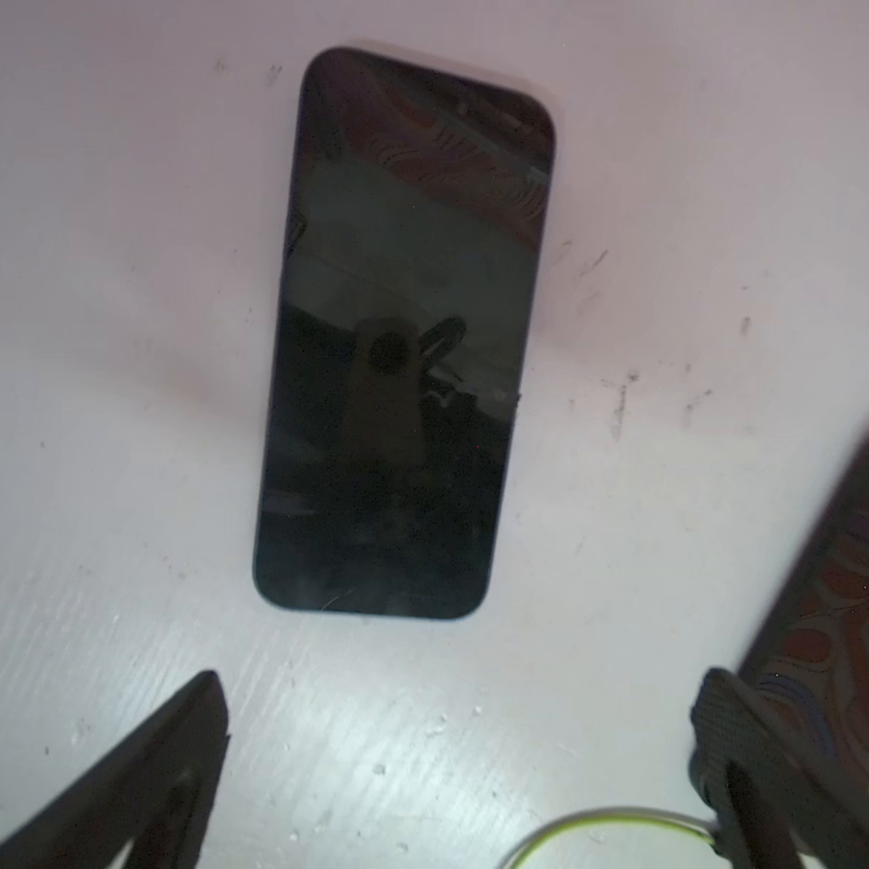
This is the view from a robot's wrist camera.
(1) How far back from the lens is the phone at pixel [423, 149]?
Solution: approximately 5.2 inches
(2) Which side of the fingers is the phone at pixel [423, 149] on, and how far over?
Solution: left by 0.4 inches
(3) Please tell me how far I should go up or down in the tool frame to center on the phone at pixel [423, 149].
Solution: up by 3.6 inches
